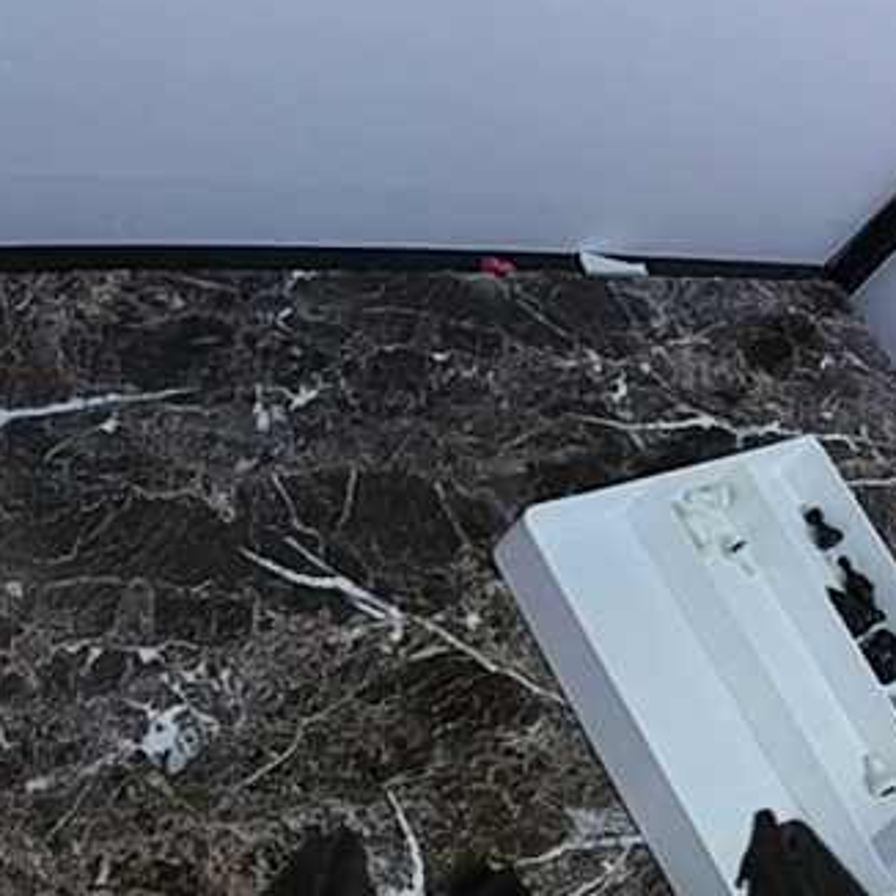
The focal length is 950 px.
Query: Would you say the white tray at (729, 699) is less than 30 cm from the gripper's fingertips?
Result: no
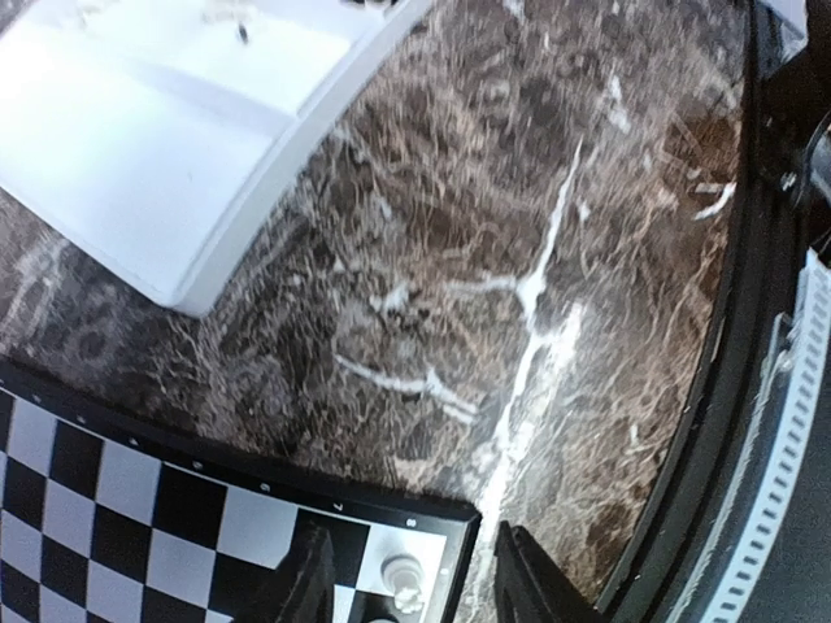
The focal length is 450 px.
Query: Would you say the white two-compartment tray at (157, 133) is less than 18 cm from the gripper's fingertips?
Result: no
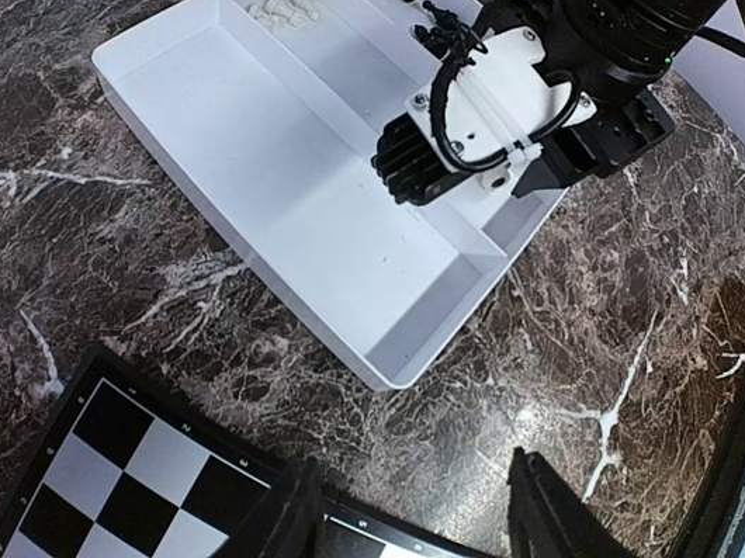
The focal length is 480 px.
Query: Would you say the white two-compartment tray at (263, 121) is less than 53 cm from the gripper's fingertips?
Result: yes
